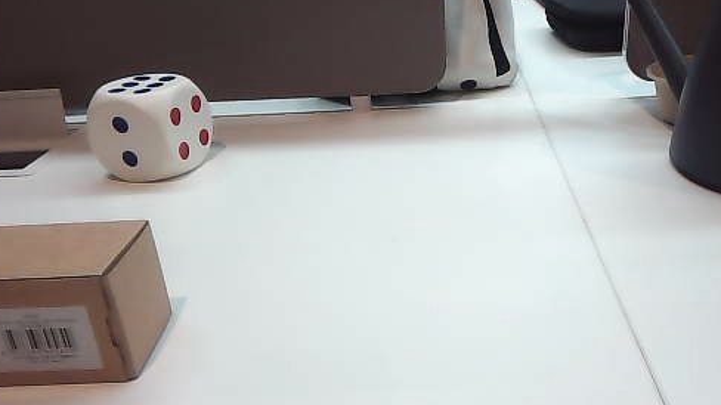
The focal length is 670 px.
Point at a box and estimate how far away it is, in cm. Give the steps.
Position in the image: (64, 302)
Edge pixels: (57, 223), (64, 381)
Apparent span = √((64 - 57)² + (381 - 223)²) = 158 px
True span ≈ 9.0 cm
Depth = focal length × true span / apparent span = 670 × 9.0 / 158 = 38.2 cm
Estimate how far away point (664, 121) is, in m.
0.705
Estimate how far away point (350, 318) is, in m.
0.413
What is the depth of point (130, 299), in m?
0.368
